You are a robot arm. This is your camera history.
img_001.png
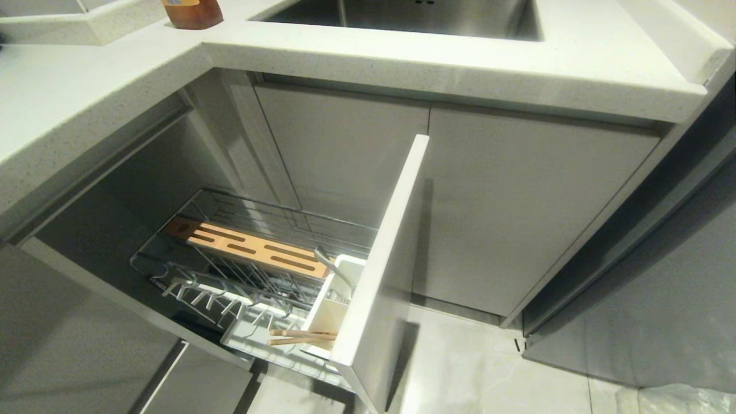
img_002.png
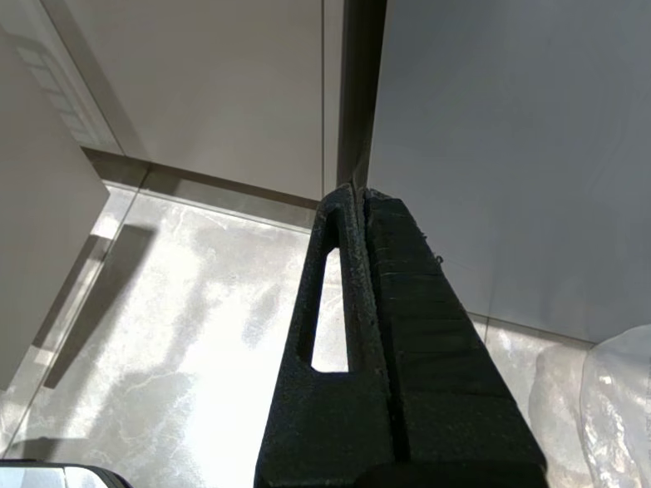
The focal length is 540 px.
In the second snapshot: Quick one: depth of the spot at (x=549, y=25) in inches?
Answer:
13.4 inches
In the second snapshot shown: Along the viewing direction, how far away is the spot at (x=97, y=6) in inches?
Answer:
22.0 inches
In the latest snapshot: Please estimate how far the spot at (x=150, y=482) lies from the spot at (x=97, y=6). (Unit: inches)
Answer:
23.8 inches
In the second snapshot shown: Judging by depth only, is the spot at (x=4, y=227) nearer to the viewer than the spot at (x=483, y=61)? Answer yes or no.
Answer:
no
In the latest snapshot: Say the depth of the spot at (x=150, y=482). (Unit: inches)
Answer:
28.9 inches
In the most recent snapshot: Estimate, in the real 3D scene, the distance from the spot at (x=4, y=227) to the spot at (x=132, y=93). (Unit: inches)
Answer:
9.0 inches
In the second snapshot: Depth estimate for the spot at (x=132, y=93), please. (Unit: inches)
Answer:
27.2 inches
